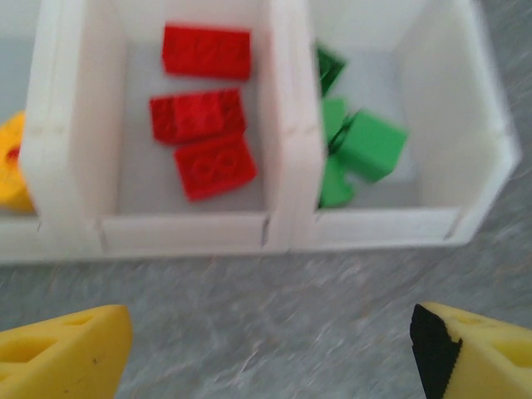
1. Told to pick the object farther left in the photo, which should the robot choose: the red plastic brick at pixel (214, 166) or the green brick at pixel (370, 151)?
the red plastic brick
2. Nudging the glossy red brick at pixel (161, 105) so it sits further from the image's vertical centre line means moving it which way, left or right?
left
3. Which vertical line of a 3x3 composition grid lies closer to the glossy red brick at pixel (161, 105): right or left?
left
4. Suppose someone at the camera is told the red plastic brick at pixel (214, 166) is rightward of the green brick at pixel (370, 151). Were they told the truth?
no
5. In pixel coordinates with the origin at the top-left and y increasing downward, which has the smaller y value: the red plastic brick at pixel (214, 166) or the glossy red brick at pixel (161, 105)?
the glossy red brick
